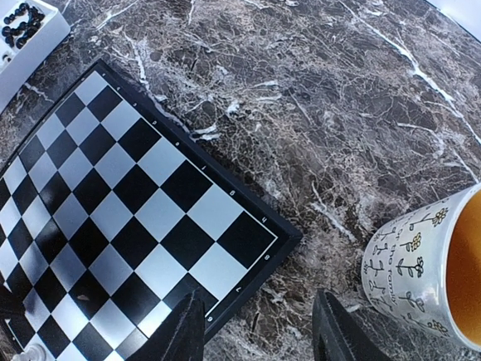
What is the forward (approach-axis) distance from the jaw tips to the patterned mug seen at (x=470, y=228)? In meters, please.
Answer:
About 0.049 meters
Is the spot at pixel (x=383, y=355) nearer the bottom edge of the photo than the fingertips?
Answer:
Yes
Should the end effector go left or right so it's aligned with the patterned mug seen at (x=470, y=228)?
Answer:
Right
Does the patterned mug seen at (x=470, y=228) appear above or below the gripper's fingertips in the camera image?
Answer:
Above
